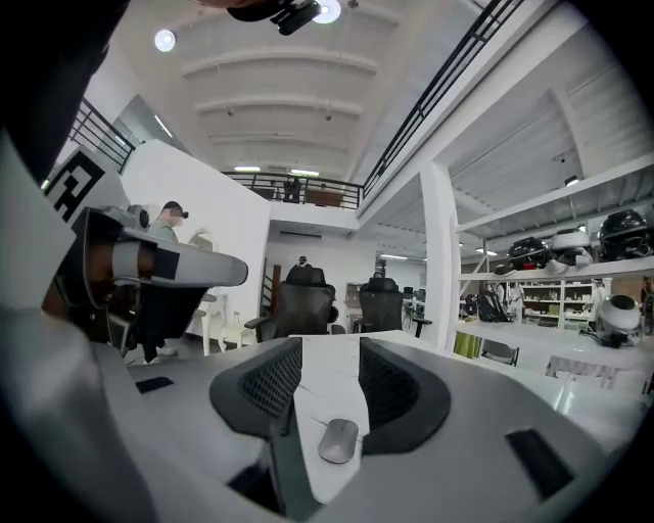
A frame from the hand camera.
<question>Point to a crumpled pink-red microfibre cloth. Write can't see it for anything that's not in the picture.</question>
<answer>can't see it</answer>
<question>Estimate depth: the spot at (354,231). (in feet) Digits only.</question>
<answer>12.8</answer>
